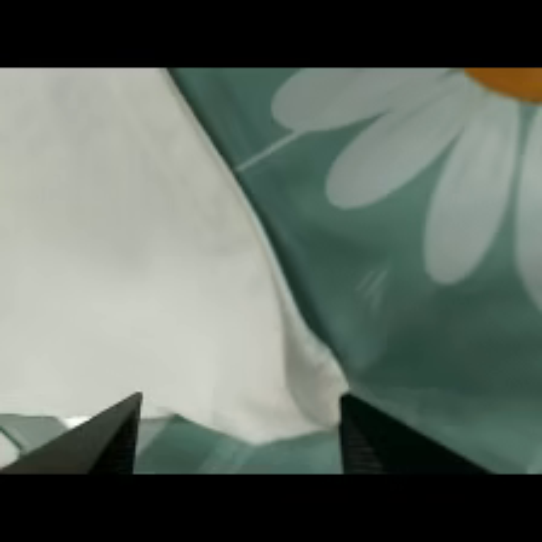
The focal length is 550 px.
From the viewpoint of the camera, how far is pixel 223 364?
0.629 ft

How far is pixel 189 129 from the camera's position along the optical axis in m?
0.14

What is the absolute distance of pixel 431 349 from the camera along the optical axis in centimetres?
14.0

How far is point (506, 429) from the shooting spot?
0.14m

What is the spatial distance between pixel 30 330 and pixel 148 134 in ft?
0.47

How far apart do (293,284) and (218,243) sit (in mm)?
25

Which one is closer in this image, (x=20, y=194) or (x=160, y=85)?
(x=160, y=85)

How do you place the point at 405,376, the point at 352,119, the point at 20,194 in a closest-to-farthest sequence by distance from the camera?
the point at 352,119, the point at 405,376, the point at 20,194

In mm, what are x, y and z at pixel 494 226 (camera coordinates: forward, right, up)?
(111, 52, 15)

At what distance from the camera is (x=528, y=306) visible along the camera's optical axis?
0.385 feet

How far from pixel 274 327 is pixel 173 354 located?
5.4 centimetres

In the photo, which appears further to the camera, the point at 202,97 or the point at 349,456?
the point at 349,456

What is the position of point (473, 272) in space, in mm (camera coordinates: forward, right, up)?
(119, 51, 6)

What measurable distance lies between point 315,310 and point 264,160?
4.5 centimetres

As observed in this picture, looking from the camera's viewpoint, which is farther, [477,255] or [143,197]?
[143,197]

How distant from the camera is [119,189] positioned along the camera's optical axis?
171mm

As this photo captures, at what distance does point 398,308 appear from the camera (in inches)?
5.43

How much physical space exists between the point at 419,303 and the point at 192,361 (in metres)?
0.09

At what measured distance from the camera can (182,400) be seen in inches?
8.77

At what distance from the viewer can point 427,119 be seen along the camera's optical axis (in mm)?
106

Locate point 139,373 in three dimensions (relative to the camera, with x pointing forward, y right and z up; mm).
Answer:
(229, -40, -30)

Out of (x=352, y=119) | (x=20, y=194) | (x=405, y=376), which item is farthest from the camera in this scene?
(x=20, y=194)

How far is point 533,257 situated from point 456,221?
16mm
